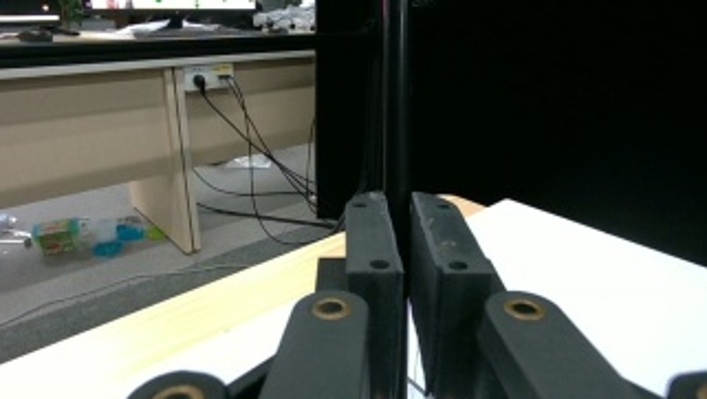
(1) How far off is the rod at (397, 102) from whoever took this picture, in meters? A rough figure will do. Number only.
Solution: 0.11
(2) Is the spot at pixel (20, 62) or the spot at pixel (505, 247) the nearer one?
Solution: spot at pixel (505, 247)
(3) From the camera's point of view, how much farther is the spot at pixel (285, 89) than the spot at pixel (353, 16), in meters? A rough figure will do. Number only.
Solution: 0.37
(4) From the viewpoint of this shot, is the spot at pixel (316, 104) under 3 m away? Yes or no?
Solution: yes
